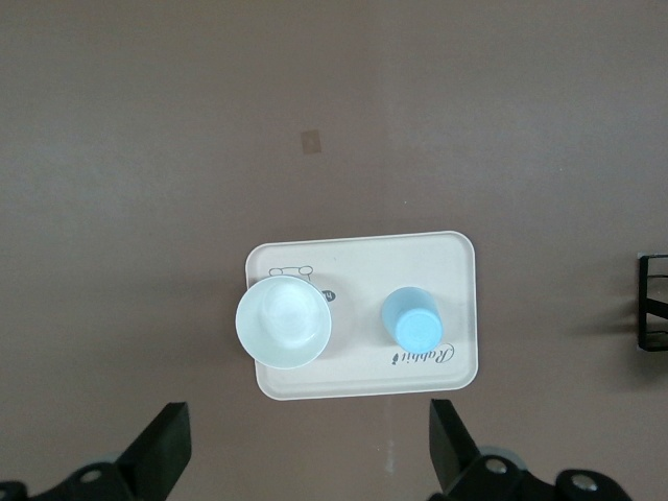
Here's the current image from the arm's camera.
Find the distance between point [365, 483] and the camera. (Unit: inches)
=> 23.0 inches
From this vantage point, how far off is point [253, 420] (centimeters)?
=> 57.6 centimeters
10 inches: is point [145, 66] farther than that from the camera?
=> yes
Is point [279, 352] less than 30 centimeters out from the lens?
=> no
